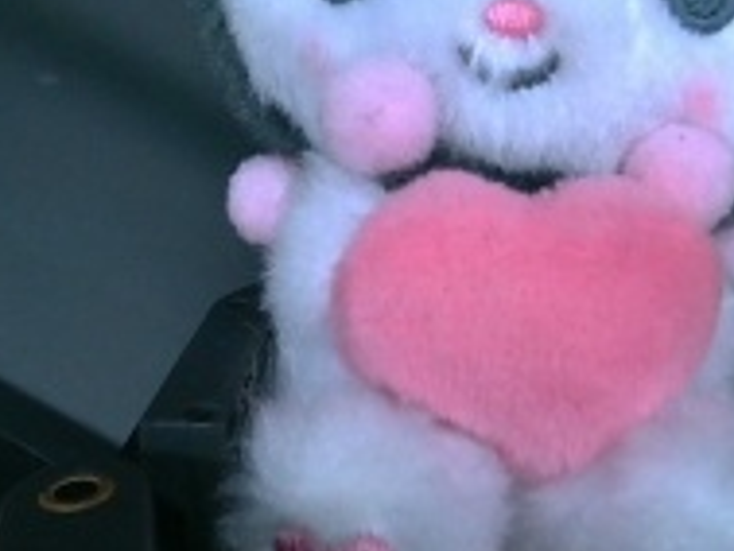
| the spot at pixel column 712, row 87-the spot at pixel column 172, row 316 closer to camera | the spot at pixel column 712, row 87 |
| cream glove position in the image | no cream glove visible |
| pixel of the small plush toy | column 526, row 281 |
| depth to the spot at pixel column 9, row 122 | 14.9 centimetres |
